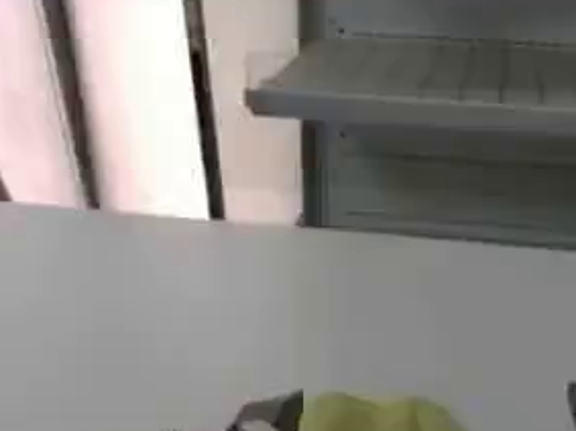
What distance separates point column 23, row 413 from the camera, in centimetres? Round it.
Around 29 centimetres
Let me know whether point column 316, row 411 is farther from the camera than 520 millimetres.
No
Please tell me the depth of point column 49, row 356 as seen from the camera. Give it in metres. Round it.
Around 0.33 metres
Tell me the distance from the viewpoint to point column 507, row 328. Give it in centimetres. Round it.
Around 32 centimetres
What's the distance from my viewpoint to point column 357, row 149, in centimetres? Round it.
Around 135 centimetres
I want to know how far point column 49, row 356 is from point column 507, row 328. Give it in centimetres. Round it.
Around 21 centimetres
